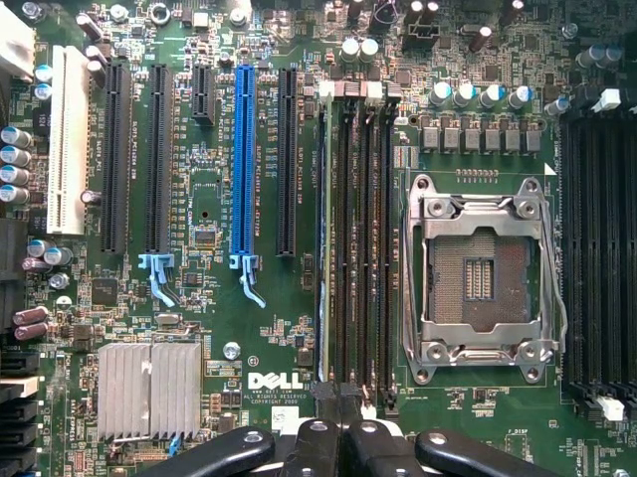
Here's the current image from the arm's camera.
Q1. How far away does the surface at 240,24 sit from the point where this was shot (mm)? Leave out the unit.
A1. 196

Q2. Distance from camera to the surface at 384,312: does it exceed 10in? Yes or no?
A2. no

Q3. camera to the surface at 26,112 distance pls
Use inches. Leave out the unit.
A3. 7.5

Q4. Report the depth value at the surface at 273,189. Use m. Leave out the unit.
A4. 0.195

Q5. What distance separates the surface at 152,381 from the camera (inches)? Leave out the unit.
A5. 7.1

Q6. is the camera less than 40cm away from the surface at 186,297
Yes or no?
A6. yes

